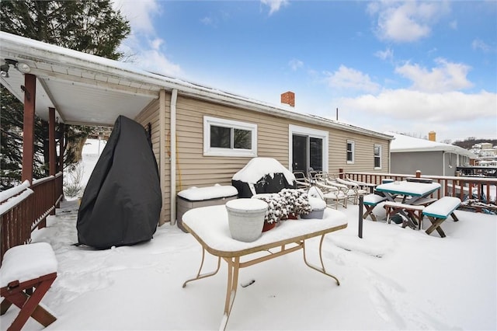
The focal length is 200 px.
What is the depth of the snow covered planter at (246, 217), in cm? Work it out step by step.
Opposite edges: (246, 198), (246, 242)
Actual span ≈ 29.5 cm
Span in the image = 242 - 198 = 44 px
Depth = focal length * actual span / span in the image = 200 * 29.5 / 44 = 134.1 cm
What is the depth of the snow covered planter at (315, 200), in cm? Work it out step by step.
Opposite edges: (316, 186), (309, 219)
Actual span ≈ 30.6 cm
Span in the image = sqrt((316 - 309)^2 + (219 - 186)^2) = 34 px
Depth = focal length * actual span / span in the image = 200 * 30.6 / 34 = 180.0 cm
